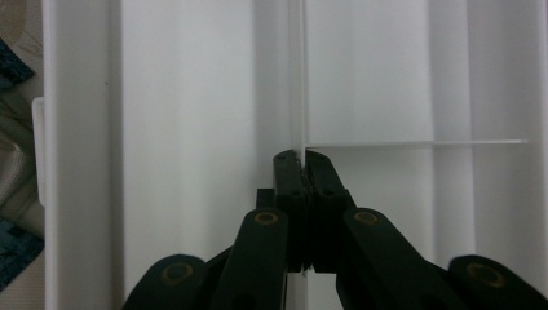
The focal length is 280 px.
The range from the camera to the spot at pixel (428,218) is 0.159 m.
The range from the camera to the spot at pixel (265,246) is 0.061 m.
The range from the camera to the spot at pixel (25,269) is 0.292 m.
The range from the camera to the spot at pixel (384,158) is 0.160 m.
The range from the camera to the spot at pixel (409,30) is 0.163 m.
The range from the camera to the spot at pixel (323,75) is 0.159 m.
